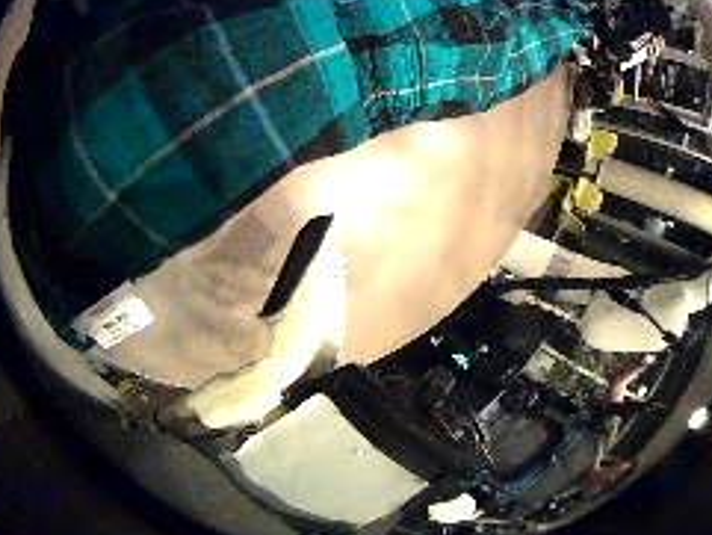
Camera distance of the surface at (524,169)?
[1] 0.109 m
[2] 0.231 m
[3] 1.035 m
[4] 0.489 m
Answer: 2
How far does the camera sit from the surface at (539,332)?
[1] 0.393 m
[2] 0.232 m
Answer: 1
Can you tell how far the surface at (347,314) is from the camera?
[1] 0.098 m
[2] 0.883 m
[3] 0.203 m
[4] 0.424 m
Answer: 3
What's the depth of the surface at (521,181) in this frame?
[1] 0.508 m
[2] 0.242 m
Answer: 2
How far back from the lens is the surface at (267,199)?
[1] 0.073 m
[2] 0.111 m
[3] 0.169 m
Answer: 2
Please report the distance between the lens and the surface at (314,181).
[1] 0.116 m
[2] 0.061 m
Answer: 1
